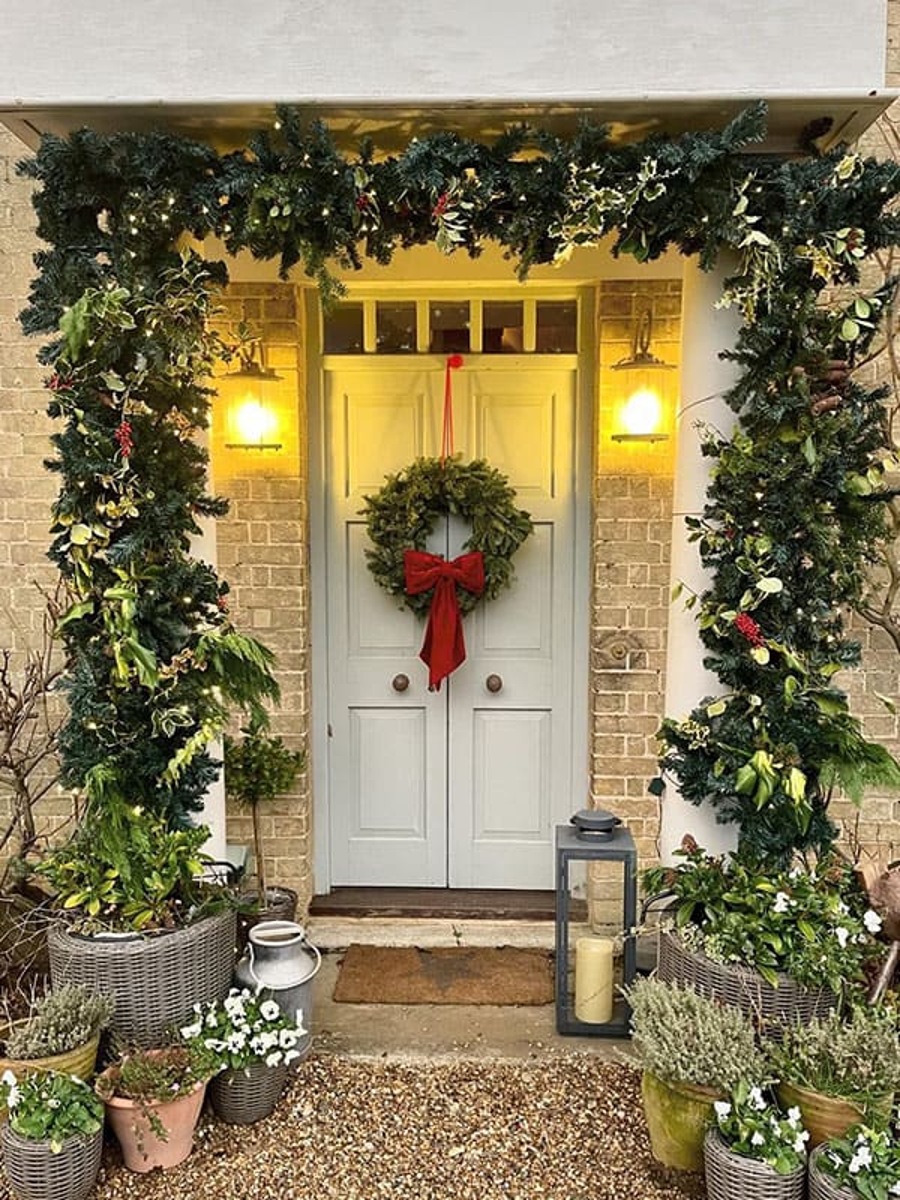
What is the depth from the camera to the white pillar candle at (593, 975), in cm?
300.6
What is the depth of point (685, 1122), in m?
2.293
